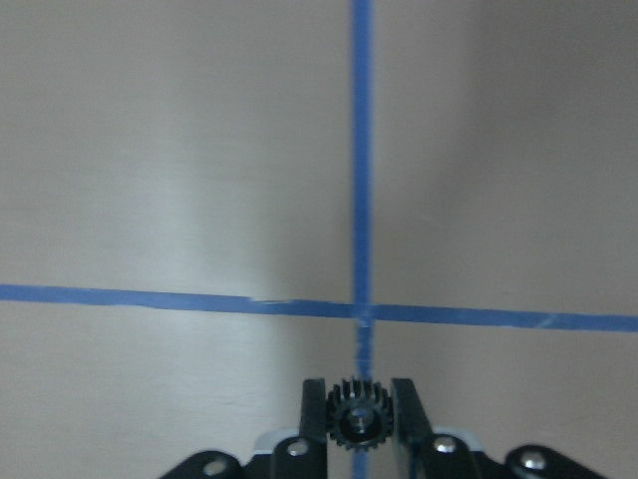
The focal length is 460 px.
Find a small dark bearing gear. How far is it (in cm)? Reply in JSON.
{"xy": [360, 404], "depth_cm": 13.9}
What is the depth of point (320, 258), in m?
0.259
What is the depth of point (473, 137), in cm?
24.1
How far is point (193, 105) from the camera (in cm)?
24.1
